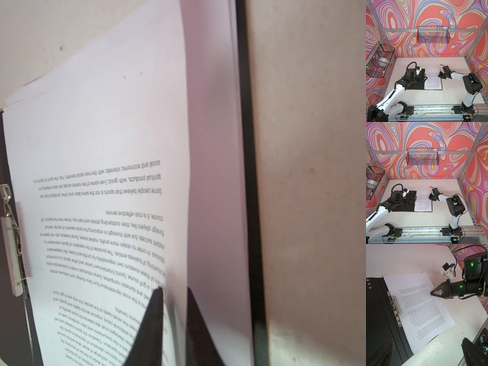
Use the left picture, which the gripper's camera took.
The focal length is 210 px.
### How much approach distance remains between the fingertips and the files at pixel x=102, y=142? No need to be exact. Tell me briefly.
0.06 metres.

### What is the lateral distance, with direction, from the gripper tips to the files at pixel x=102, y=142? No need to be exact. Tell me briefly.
Best guess: 0.04 metres left.

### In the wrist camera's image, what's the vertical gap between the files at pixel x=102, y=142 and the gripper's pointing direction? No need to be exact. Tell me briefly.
Estimate: 0.05 metres up.

